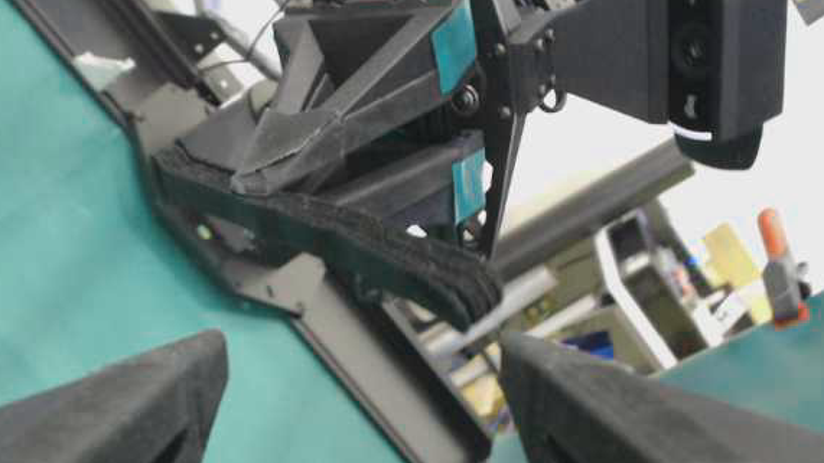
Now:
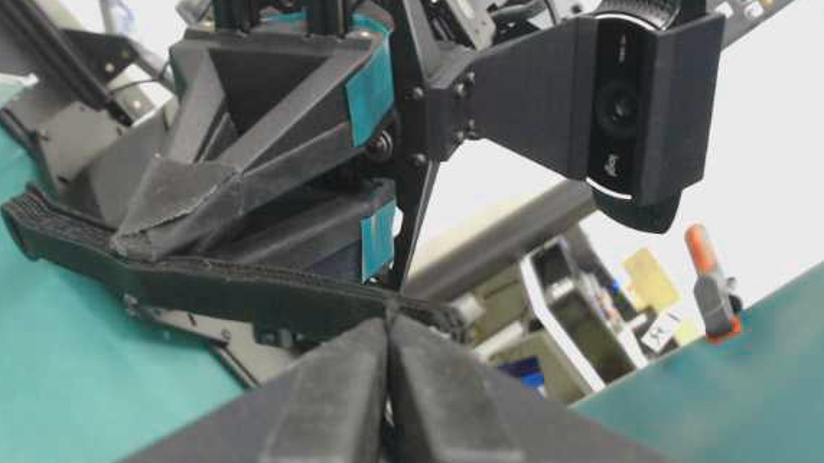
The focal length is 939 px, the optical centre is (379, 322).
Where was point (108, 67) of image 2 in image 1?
[198, 47]
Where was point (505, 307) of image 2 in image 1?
[578, 281]
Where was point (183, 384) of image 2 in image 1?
[261, 352]
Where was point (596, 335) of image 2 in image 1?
[670, 311]
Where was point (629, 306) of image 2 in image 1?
[706, 283]
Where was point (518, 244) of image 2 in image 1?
[594, 217]
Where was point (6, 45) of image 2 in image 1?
[105, 30]
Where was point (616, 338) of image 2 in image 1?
[690, 315]
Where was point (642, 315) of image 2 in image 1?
[719, 292]
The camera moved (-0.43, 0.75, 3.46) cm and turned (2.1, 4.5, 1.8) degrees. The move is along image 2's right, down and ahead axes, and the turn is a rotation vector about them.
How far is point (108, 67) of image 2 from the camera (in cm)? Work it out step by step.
Same point in image 1: (198, 47)
Lens distortion: small
Corrected for the turn = (198, 47) rotated by (-2.1, -4.5, -1.8) degrees = (114, 86)
Shift in y = 86 - 67 = 19 px
Pixels from centre = 86 - 322 = -236 px
Depth = (focal length × move down - pixels from centre × move ahead) / shift = (939 × 0.75 - (-236) × 3.46) / 19 = (704.25 - (-816.56)) / 19 = 1520.81 / 19 = 80.0 cm
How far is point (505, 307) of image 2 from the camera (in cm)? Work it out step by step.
Same point in image 1: (578, 281)
Lens distortion: small
Corrected for the turn = (578, 281) rotated by (-2.1, -4.5, -1.8) degrees = (501, 311)
Shift in x = 501 - 505 = -4 px, too small to triangulate
Depth by eye ≈ 294.3 cm
